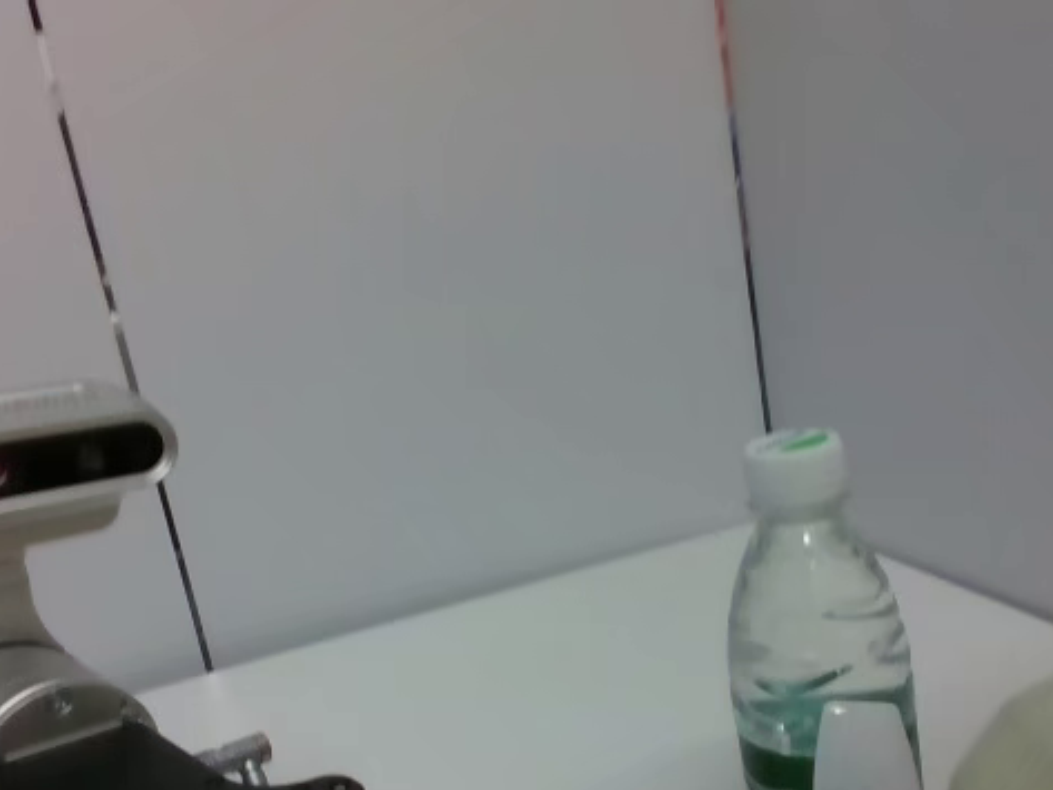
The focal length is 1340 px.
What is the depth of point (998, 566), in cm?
73.4
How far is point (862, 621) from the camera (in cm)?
42.3
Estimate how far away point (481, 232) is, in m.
0.843
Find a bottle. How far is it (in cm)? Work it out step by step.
Location: (815, 624)
Opposite edges: (734, 703), (911, 685)
Span in pixels = √((911 - 734)² + (703 - 685)²) = 178 px
Physical span ≈ 5.6 cm
Distance from the camera = focal length × physical span / span in pixels = 1340 × 5.6 / 178 = 42.2 cm
